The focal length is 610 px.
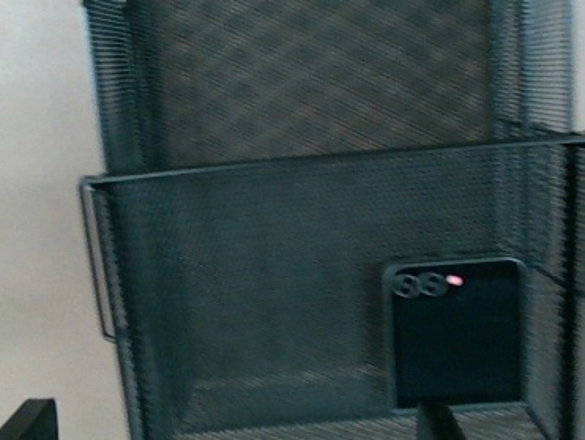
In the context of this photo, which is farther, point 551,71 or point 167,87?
point 167,87

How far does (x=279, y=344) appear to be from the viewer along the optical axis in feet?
1.537

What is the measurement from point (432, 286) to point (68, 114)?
28.1cm

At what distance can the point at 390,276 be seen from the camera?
0.313 m

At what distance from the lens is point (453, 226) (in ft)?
1.471

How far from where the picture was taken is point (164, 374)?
39.6 centimetres

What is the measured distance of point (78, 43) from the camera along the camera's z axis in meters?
0.418

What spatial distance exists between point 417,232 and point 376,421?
13.5 centimetres

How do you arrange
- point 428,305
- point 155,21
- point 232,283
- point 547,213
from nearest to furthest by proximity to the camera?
point 428,305 < point 547,213 < point 155,21 < point 232,283

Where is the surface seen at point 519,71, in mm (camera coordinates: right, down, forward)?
(143, -93, 382)

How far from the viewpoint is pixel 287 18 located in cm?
41.6

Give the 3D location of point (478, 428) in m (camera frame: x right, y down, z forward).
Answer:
(0.120, 0.134, 0.400)

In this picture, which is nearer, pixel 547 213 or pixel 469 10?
pixel 547 213

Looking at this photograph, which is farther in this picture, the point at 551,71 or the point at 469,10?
the point at 469,10

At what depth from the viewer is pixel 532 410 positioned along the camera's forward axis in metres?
0.402

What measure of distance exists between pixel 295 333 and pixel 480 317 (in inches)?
7.09

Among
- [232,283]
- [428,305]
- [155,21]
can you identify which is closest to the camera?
[428,305]

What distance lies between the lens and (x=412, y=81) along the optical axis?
42.8 cm

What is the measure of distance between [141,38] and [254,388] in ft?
0.886

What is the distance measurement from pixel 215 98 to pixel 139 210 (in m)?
0.139

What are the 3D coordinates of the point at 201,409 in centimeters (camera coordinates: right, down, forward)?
(-6.8, 13.9, 45.4)

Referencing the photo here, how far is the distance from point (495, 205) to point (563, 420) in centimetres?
15.5

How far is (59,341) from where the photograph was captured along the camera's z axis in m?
0.469
